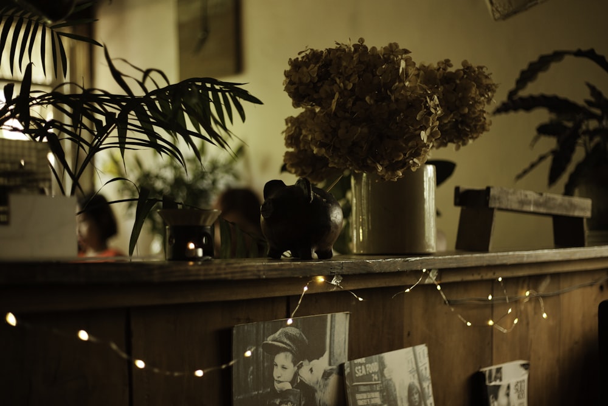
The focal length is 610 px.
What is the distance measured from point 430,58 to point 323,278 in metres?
1.96

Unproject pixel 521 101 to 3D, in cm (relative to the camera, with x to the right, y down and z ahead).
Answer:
(71, -33, 198)

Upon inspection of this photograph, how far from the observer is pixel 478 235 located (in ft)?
4.59

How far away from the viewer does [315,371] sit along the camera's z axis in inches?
39.8

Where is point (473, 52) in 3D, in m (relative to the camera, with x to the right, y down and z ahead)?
(0.72, -0.64, 2.58)

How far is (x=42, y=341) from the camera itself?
29.1 inches

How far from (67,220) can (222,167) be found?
326 centimetres

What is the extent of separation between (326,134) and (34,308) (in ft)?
1.97

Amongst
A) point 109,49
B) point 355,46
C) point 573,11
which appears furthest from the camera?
point 109,49

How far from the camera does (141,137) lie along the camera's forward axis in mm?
4676

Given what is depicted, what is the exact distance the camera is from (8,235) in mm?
684

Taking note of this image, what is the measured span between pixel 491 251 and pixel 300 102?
1.82ft

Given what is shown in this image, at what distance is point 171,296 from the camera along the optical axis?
2.69 feet

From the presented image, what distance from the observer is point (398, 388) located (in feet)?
3.67

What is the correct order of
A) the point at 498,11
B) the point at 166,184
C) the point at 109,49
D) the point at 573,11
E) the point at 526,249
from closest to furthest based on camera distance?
the point at 526,249
the point at 498,11
the point at 573,11
the point at 166,184
the point at 109,49

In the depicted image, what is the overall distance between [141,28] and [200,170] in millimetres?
1566

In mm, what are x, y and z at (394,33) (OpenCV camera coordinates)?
(437, -816, 2914)

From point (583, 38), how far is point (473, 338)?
4.91 feet

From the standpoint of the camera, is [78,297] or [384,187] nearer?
[78,297]

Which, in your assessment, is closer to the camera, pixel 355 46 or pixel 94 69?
pixel 355 46

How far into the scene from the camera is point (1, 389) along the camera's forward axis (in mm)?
709

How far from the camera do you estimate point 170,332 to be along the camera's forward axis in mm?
854

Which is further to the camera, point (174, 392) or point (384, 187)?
point (384, 187)
